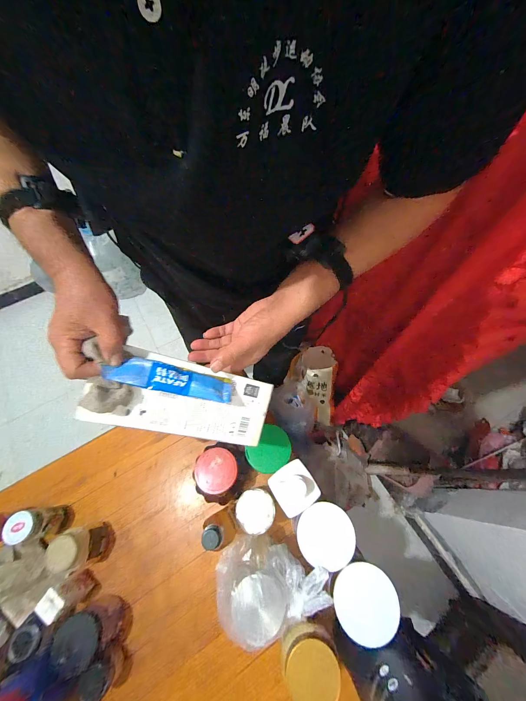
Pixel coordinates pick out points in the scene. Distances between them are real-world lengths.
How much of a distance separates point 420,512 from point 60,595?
114.7 centimetres

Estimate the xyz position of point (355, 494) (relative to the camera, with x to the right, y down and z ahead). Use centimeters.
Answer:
(35.4, 55.0, 99.0)

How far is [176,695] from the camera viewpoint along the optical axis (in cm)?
54.1

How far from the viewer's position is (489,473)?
0.900 meters

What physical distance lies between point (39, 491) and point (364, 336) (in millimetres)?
980

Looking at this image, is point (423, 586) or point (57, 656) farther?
point (423, 586)

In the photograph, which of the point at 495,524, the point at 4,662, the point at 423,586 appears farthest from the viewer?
the point at 423,586

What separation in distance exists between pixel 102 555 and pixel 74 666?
0.581ft

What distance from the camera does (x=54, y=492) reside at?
678 mm

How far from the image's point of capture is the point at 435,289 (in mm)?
499

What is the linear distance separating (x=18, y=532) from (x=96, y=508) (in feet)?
0.491

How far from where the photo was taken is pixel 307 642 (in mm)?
464

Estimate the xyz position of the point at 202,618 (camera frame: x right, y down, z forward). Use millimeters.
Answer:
(-137, 601, 581)

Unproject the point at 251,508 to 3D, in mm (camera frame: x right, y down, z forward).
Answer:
(-24, 323, 530)

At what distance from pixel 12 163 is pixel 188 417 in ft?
1.144

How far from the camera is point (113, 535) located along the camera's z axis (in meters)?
0.663

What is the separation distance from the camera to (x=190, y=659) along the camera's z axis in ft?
1.822

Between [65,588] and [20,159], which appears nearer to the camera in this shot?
[20,159]

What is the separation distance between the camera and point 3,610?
514 mm

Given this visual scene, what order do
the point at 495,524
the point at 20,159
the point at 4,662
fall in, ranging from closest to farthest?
1. the point at 20,159
2. the point at 4,662
3. the point at 495,524

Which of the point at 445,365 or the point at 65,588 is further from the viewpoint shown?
the point at 65,588

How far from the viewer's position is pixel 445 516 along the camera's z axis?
91.0 centimetres

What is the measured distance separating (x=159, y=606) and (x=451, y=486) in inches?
40.91
